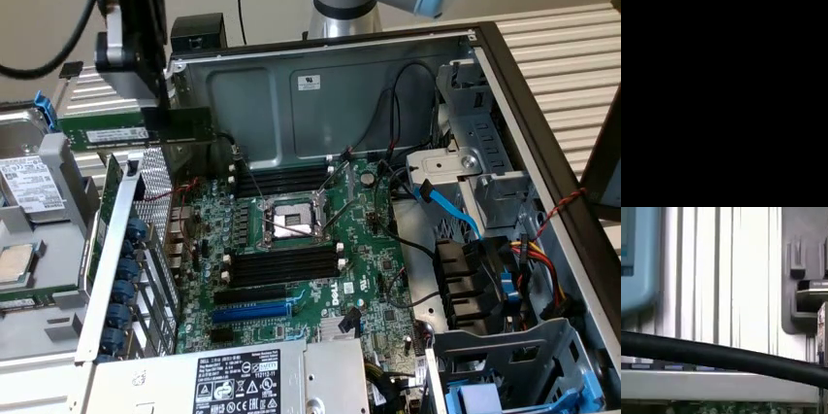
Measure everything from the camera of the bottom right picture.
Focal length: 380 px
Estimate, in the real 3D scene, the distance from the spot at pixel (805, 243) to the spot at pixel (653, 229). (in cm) 15.1 centimeters
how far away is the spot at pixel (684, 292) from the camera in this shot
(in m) 0.414 meters
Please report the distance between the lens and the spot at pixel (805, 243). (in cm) 39.3 centimeters
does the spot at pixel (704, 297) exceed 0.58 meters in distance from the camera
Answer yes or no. No
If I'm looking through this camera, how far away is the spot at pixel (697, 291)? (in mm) 413 millimeters
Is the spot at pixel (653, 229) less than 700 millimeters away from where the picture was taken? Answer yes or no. Yes
